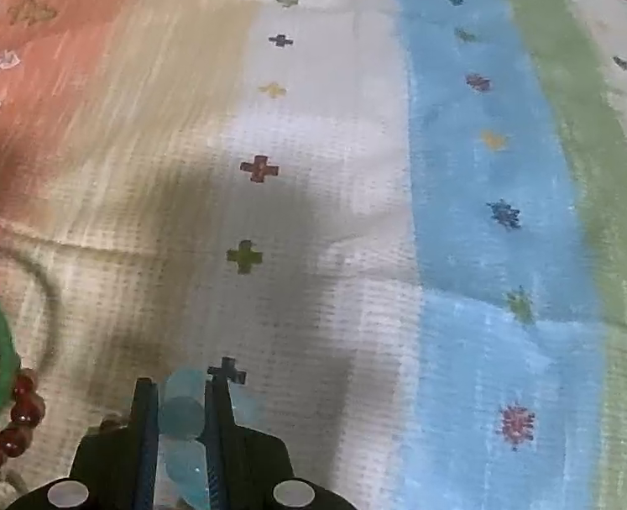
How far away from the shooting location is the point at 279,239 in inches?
9.79

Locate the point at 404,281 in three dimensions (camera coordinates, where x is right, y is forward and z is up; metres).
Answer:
(0.044, 0.246, -0.012)

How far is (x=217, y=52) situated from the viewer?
313 millimetres

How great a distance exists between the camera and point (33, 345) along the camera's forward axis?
0.20m

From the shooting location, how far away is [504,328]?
9.60 inches

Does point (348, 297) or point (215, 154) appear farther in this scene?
point (215, 154)

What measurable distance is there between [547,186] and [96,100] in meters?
0.28

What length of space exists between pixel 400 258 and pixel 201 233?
0.10m

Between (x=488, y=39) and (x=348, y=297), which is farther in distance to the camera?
(x=488, y=39)

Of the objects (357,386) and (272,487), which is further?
(357,386)

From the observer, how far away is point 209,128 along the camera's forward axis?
0.913 ft

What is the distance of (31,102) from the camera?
0.27 meters

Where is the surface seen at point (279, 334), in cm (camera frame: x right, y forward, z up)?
(-1.5, 22.5, -3.5)

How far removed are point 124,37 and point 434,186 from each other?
22.1cm

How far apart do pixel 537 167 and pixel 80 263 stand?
27.6 cm

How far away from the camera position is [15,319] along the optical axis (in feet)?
0.68

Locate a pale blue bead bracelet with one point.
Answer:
(181, 416)

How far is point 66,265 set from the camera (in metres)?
0.22
